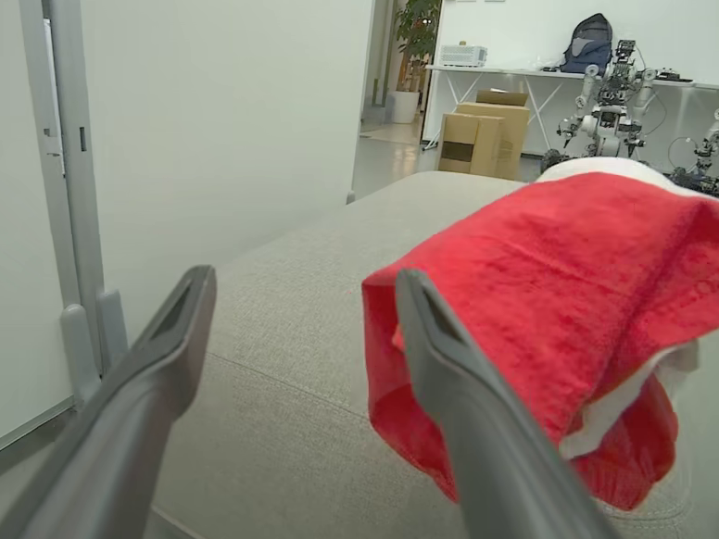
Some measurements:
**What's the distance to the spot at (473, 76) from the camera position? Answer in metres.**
I'd estimate 3.861 m.

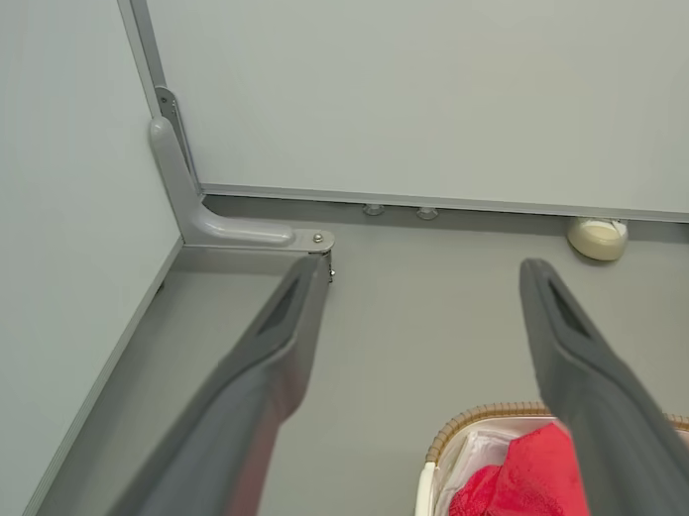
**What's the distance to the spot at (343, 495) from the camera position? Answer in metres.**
I'd estimate 0.518 m.

